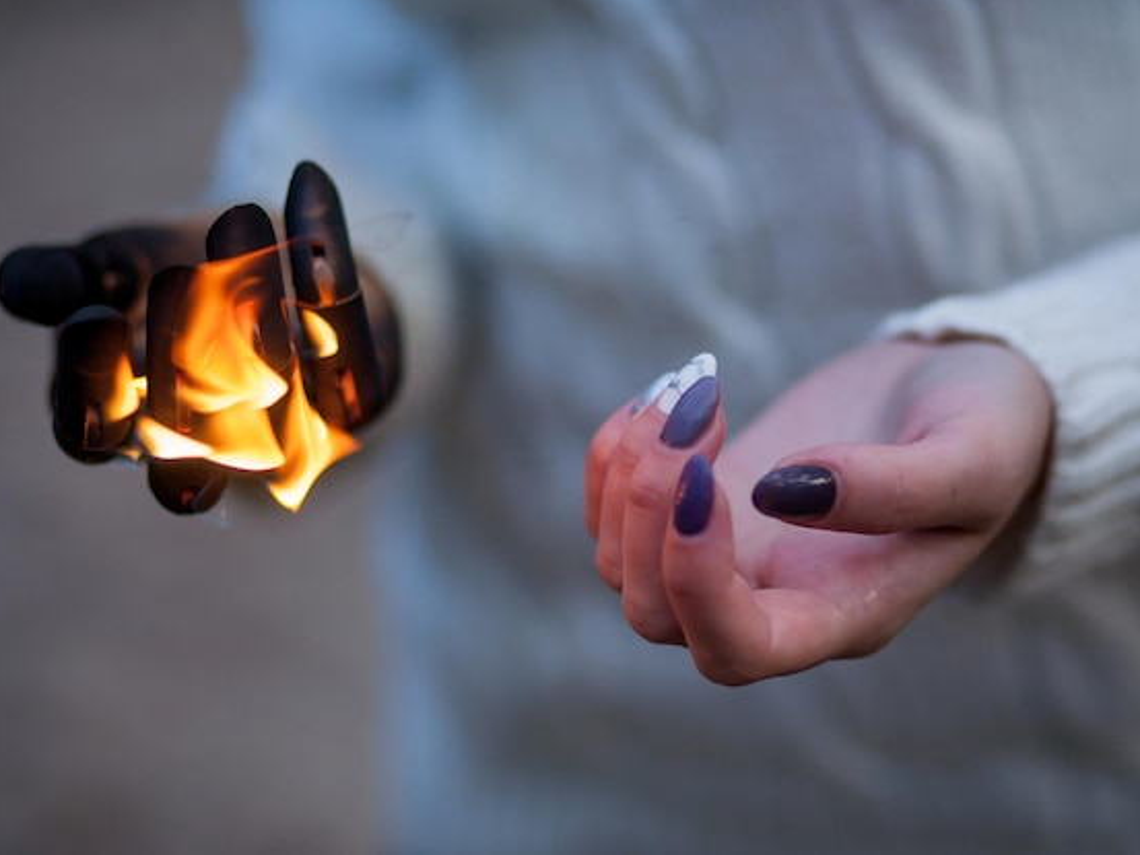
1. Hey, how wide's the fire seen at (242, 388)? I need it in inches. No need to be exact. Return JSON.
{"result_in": 2}
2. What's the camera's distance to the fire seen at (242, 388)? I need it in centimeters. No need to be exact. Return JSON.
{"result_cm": 50}
